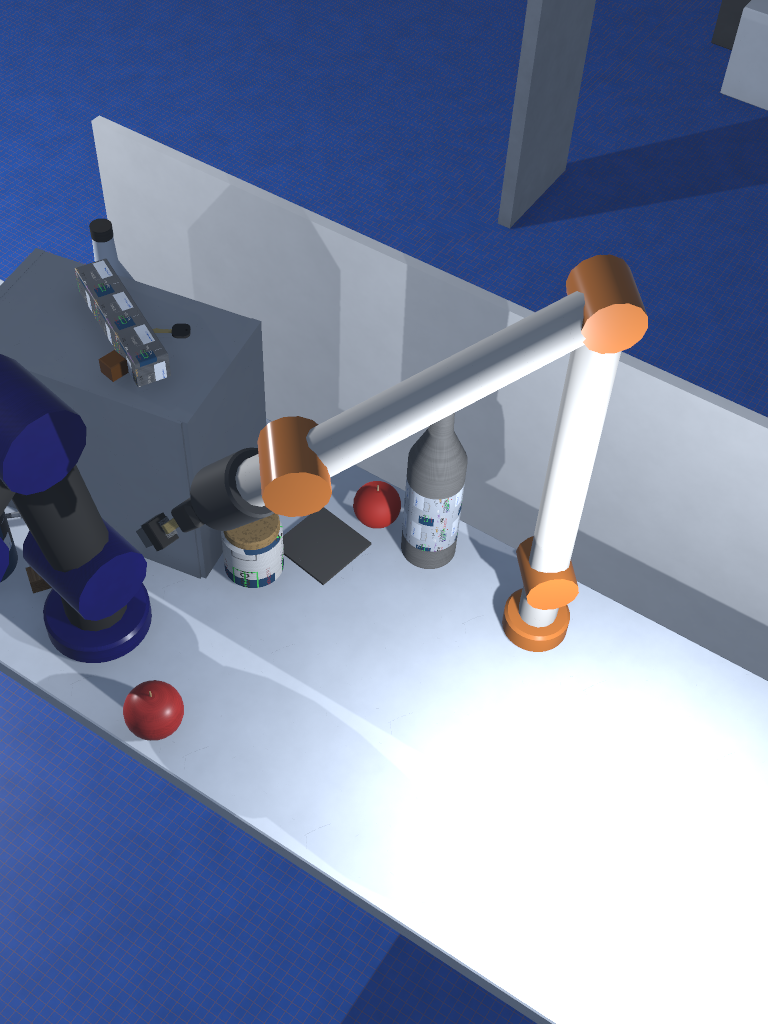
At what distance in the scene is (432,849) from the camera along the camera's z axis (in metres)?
1.469

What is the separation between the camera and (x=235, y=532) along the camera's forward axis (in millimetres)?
1626

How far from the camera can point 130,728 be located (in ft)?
4.963

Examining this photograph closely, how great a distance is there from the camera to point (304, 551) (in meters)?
1.729

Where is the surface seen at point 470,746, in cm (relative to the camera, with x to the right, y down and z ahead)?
(10.7, 29.0, 155.6)

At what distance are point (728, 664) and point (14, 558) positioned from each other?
0.957m

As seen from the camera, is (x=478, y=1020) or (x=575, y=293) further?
(x=478, y=1020)

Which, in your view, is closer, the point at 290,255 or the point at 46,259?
the point at 46,259

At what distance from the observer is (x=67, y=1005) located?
6.789 feet

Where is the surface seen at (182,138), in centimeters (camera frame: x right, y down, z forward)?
(-57.2, -106.0, 357.7)

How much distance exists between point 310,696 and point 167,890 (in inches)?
31.27

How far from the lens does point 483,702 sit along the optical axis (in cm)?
159.6

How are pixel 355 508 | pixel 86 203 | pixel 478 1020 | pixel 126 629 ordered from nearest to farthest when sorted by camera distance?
1. pixel 126 629
2. pixel 355 508
3. pixel 478 1020
4. pixel 86 203

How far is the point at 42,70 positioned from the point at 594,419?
2.996 metres

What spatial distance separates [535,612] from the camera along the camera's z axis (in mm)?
1606

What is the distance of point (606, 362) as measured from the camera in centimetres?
126.0

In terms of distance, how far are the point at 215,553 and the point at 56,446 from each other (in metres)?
0.438
